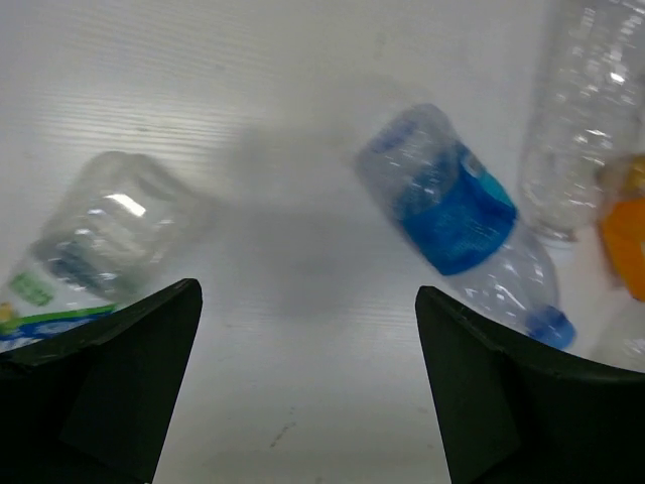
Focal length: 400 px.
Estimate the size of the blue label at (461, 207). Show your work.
True span ≈ 7.5 cm
Edge pixels: (418, 247), (494, 178)
Span in the image = √((494 − 418)² + (247 − 178)²) = 103 px
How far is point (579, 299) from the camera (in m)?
0.36
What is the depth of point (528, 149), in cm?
31.5
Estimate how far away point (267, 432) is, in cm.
32.4
